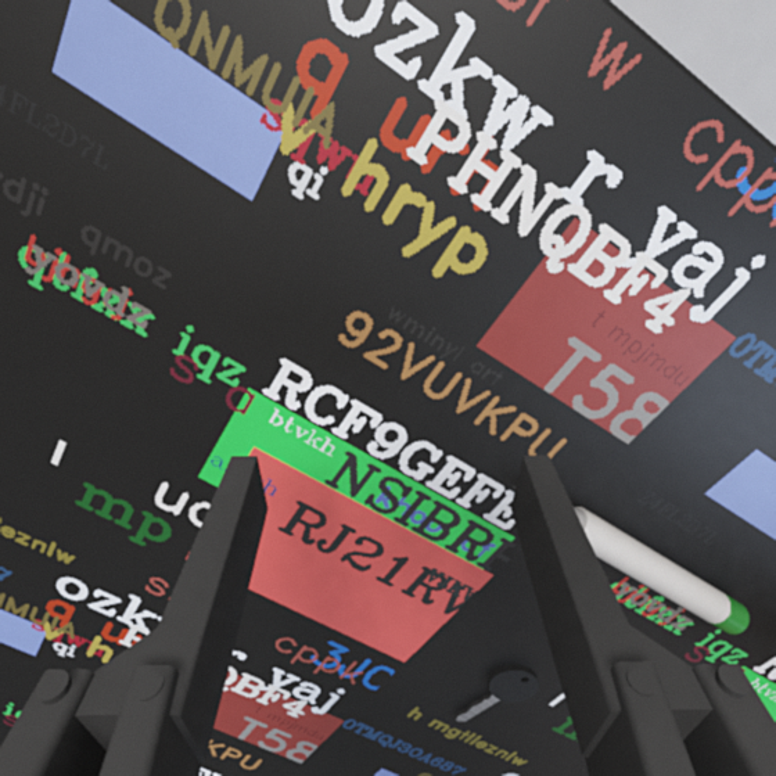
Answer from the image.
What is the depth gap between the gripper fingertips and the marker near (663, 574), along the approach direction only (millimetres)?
20 millimetres.
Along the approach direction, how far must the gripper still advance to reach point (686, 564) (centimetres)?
3 centimetres.
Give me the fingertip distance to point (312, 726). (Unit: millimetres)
215 millimetres.
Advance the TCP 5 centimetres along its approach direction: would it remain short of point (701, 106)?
Yes.
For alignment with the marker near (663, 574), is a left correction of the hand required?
No.
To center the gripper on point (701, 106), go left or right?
Right.
